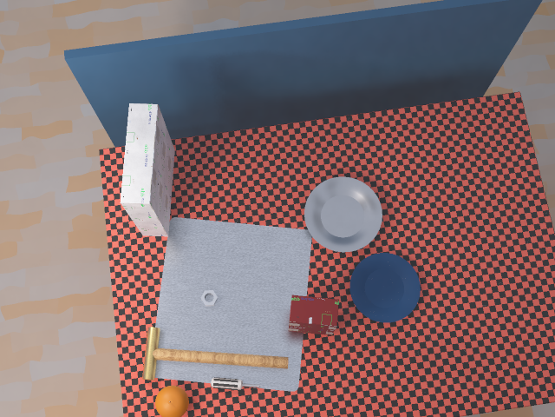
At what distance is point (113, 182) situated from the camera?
184.8cm

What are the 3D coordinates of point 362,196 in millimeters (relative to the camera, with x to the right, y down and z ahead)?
(192, -27, 1829)

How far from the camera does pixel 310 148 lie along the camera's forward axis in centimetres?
187.0

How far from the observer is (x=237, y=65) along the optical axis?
181.7cm

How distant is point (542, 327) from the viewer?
1.760 metres

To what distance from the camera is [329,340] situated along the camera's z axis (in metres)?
1.753

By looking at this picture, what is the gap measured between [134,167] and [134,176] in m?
0.020

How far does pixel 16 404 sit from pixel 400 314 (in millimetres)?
1212

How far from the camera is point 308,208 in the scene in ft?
5.941

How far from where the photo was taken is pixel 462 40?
186.3 centimetres

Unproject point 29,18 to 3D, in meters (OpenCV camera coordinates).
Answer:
(-0.815, -0.624, 2.645)

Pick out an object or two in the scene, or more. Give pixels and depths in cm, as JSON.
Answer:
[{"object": "hammer", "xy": [201, 357], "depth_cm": 171.7}, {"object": "plate", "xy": [385, 287], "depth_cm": 178.0}]

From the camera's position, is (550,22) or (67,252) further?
(550,22)

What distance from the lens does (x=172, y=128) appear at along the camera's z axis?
211.9 cm

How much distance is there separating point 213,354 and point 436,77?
2.978 ft

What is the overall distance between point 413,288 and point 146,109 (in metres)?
0.695
